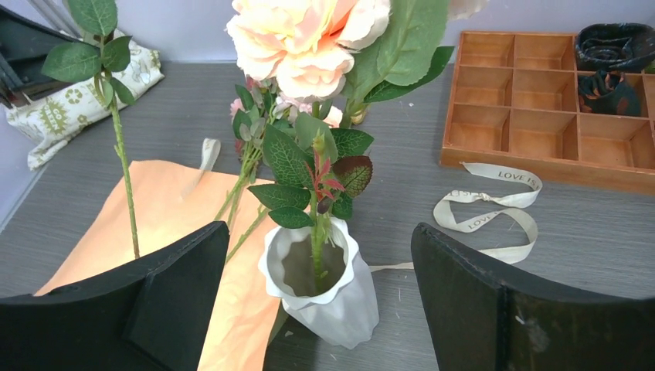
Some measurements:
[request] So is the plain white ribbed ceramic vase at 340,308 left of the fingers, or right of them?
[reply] Right.
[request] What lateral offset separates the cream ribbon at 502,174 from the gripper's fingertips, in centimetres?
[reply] 26.2 cm to the right.
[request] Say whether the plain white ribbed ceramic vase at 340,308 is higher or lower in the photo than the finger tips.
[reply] Lower.
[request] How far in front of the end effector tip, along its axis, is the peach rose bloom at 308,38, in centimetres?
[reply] About 4.7 cm.
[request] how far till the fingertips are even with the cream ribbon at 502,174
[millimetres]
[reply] About 242 mm.
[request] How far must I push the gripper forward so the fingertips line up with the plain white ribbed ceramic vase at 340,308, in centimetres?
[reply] About 0.7 cm.
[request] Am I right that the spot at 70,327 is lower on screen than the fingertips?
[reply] Yes.
